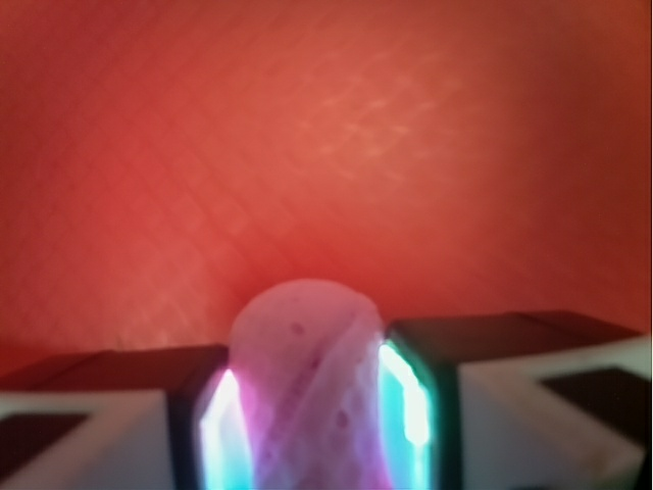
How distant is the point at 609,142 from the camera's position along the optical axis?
0.280 ft

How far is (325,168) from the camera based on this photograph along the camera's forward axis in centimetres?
9.2

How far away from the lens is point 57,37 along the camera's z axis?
3.75 inches

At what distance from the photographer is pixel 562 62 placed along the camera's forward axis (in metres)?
0.09

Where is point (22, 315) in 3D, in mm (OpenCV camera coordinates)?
(-94, 22, 103)

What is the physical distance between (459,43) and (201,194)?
8.2 cm

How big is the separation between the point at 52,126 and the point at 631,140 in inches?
6.73

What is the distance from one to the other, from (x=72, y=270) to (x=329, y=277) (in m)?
0.08

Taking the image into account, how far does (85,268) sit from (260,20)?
0.293 feet

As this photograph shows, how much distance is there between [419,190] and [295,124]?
38 mm

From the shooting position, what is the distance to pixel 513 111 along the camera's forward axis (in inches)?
3.43

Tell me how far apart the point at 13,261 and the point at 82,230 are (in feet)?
0.10

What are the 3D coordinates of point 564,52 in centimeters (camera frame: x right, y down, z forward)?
(7.0, -5.4, 8.4)

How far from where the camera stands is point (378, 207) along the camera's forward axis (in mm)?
92

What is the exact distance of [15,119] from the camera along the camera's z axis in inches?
3.88

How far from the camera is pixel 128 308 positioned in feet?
0.33

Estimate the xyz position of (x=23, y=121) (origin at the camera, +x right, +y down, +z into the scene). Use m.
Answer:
(-0.091, -0.041, 0.098)

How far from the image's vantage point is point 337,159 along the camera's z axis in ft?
0.30
